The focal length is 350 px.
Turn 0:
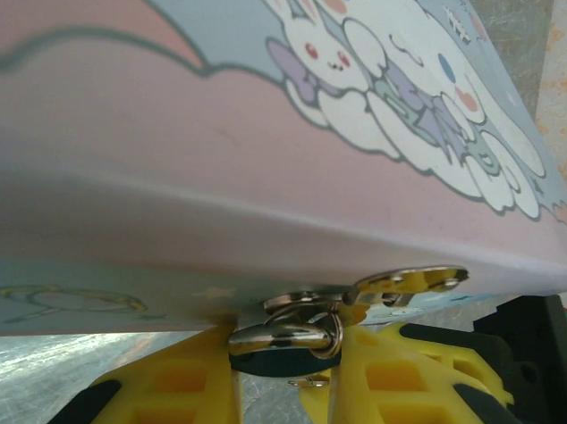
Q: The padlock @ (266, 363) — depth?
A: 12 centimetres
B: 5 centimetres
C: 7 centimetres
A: C: 7 centimetres
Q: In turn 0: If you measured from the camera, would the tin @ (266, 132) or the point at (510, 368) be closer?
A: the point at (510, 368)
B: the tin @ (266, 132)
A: B: the tin @ (266, 132)
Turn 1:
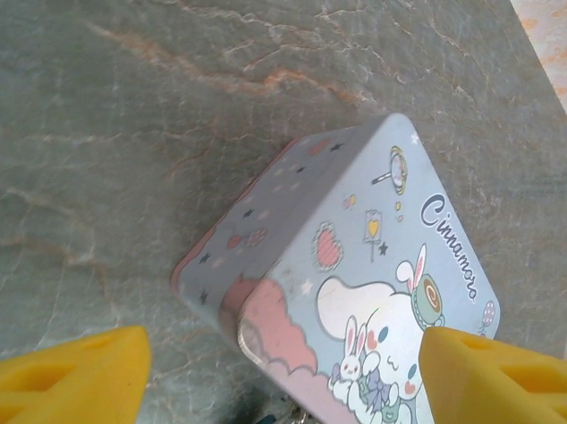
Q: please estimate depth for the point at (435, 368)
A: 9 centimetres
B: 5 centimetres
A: A: 9 centimetres
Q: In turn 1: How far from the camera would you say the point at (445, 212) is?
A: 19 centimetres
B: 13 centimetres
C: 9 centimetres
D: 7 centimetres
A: A: 19 centimetres
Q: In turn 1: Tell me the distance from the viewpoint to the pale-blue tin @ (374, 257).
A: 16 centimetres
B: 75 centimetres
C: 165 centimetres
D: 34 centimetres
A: A: 16 centimetres
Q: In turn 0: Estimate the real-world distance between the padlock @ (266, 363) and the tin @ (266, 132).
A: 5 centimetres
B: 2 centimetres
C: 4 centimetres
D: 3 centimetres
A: A: 5 centimetres
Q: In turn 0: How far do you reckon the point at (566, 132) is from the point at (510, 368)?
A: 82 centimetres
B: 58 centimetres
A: B: 58 centimetres
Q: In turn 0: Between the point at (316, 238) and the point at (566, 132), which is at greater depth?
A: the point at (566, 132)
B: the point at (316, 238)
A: A: the point at (566, 132)
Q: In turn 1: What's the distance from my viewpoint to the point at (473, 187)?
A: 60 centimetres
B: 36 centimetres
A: B: 36 centimetres
